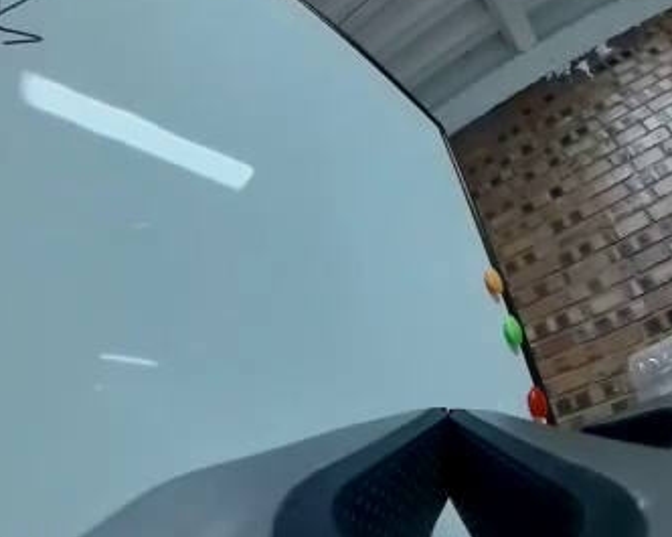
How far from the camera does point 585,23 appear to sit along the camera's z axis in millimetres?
848

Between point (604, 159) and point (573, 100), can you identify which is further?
point (573, 100)

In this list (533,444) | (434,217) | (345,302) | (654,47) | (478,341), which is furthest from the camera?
(654,47)

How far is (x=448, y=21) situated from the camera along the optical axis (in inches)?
46.53

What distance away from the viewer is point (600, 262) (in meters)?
0.688

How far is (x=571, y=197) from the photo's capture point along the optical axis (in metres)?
0.798

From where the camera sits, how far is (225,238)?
0.119 m

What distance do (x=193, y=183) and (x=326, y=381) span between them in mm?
91

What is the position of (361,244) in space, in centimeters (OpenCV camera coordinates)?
(1.4, -1.3, 17.2)

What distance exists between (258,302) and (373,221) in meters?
0.100

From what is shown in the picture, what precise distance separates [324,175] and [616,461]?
18.0cm

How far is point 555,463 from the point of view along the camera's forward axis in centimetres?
5.1

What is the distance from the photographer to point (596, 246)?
70.7 centimetres

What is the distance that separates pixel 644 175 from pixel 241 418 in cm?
114.8

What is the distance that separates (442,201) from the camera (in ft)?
0.970

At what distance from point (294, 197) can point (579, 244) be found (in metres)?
0.976

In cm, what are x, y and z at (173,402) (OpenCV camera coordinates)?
(-4.7, 3.6, 8.3)

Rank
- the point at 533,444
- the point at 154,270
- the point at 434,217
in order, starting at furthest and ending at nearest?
the point at 434,217 > the point at 154,270 > the point at 533,444

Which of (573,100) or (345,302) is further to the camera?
(573,100)

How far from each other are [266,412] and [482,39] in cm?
183.1

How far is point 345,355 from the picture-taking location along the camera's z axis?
128 millimetres

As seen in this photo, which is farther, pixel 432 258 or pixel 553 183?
pixel 553 183

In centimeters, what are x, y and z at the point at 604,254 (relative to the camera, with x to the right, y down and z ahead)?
(79.2, -4.1, 68.3)
